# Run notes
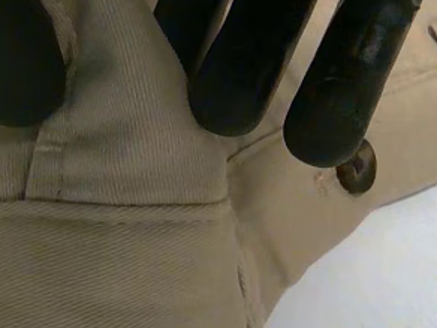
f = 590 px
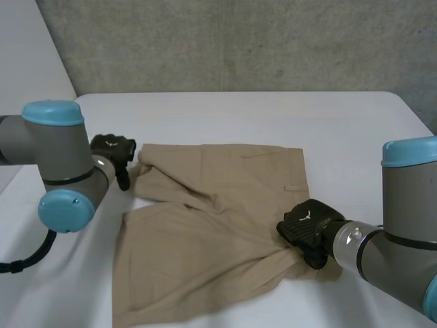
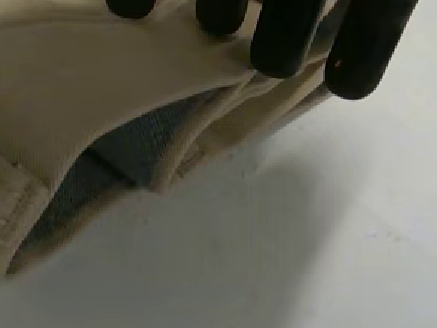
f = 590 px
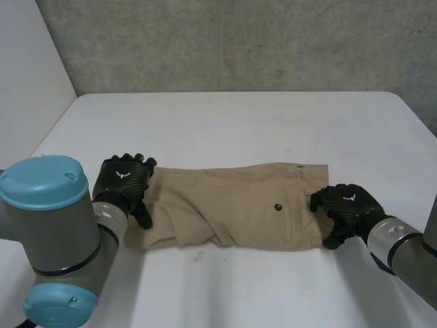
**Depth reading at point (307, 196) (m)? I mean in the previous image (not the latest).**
0.184 m.

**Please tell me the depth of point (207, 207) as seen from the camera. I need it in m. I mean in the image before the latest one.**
0.163 m.

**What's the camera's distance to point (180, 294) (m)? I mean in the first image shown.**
0.122 m.

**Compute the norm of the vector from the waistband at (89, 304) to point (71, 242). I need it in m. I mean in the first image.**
0.013 m.

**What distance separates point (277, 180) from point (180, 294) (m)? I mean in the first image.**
0.070 m.

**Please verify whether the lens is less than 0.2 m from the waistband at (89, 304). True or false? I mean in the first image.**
True.

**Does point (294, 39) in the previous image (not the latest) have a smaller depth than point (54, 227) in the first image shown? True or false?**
False.

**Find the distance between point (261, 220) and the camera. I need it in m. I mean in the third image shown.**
0.168 m.

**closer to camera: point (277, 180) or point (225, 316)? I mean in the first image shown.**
Point (225, 316).

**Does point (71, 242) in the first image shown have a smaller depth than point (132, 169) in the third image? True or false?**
True.

